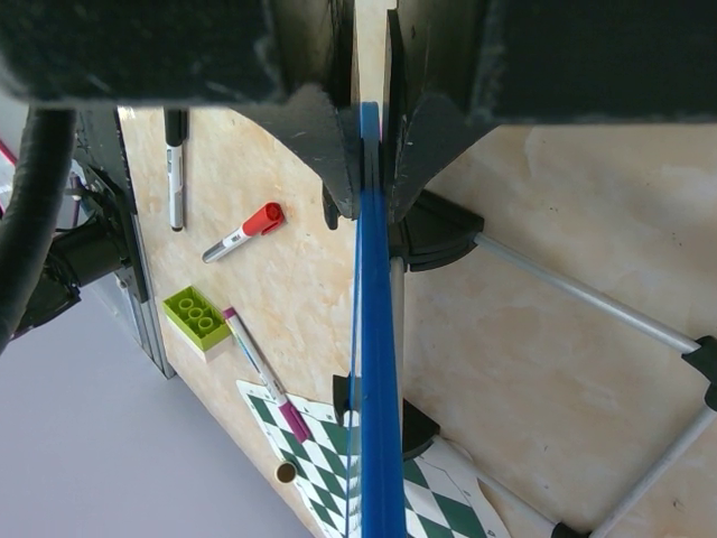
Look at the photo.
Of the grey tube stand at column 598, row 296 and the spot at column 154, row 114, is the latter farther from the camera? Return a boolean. True
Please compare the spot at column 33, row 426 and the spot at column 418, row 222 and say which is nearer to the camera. The spot at column 418, row 222.
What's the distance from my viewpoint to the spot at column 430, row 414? ~28.7 centimeters.
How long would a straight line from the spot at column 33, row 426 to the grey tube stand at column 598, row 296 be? ~81.7 centimeters.
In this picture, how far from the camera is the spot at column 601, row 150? ~14.4 centimeters.
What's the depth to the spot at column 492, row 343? ~21.9 centimeters.
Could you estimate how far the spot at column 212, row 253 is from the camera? ~38.3 centimeters.
